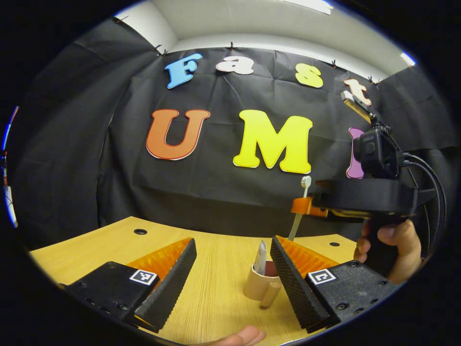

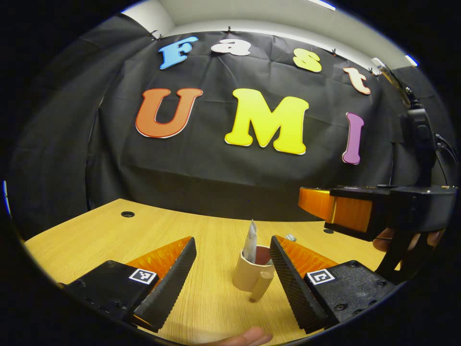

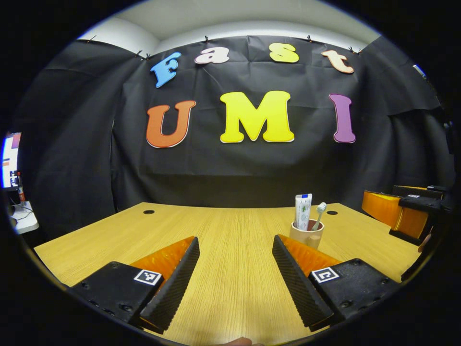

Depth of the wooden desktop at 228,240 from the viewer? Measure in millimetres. 429
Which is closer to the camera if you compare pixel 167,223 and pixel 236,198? pixel 167,223
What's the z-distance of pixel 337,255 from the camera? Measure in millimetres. 269
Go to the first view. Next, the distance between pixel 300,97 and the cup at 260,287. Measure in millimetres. 884
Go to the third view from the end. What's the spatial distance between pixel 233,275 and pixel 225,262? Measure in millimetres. 68
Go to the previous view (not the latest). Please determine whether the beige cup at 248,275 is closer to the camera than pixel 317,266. Nope.
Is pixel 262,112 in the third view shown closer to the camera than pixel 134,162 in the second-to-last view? Nope.
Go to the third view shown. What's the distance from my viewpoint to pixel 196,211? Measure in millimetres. 671
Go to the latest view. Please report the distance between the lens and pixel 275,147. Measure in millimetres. 682
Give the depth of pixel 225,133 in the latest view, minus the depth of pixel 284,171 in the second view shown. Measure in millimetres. 109
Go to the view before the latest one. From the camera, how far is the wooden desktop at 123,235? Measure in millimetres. 299
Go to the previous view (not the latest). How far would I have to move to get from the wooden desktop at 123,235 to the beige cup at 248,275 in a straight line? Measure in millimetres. 328
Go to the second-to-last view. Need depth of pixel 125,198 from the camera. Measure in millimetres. 571
